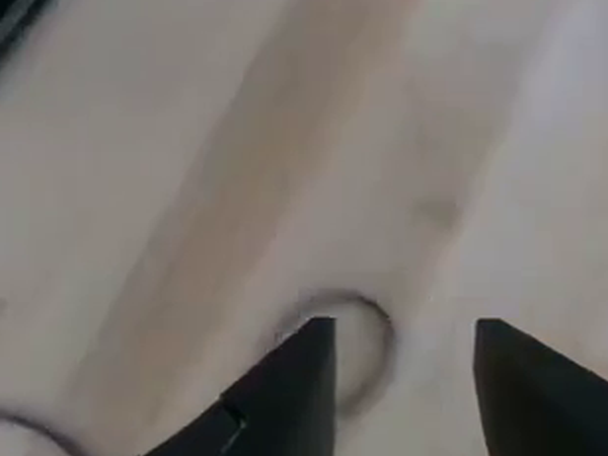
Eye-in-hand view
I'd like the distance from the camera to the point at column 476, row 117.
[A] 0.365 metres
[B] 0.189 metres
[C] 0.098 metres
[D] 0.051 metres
B
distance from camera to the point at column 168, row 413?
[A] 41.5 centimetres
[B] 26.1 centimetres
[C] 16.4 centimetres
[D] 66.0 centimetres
C
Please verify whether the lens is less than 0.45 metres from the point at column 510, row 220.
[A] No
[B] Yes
B
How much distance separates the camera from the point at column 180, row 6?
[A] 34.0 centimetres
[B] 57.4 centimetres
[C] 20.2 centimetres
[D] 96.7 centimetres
C
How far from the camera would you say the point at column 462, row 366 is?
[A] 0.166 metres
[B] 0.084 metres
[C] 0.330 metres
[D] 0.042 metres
A
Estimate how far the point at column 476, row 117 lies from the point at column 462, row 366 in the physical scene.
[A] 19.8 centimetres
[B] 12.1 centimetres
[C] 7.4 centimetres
C
